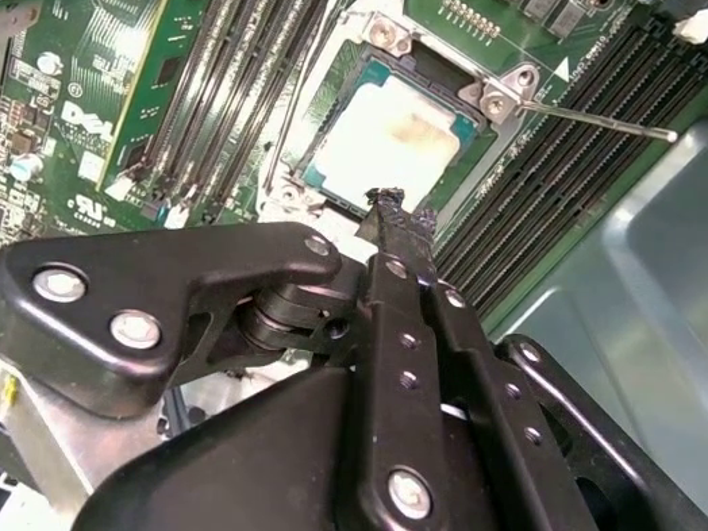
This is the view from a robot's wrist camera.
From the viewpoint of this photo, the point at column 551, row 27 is 0.17m away.
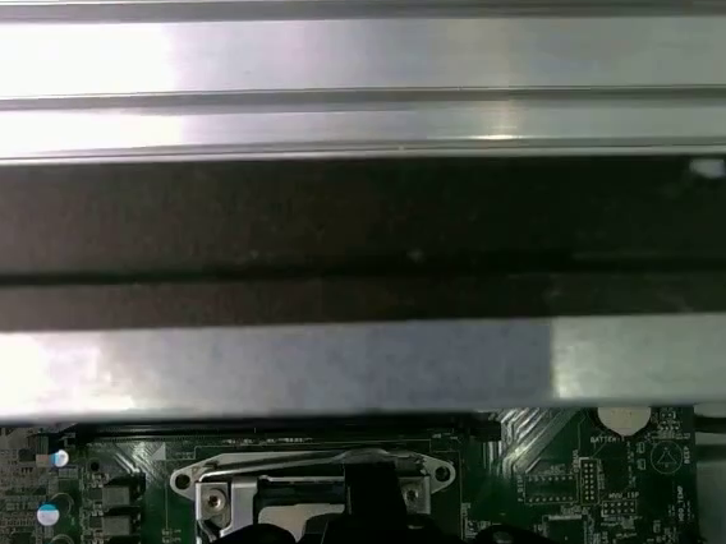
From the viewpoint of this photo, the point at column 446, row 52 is 0.22m away.
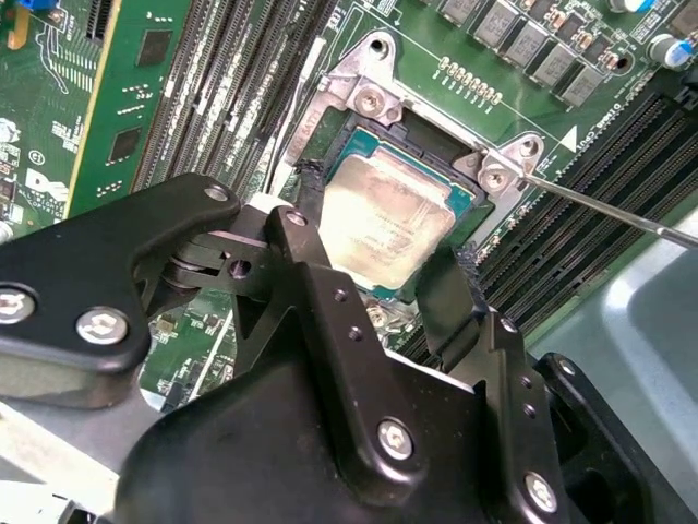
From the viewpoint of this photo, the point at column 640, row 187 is 0.14m away.
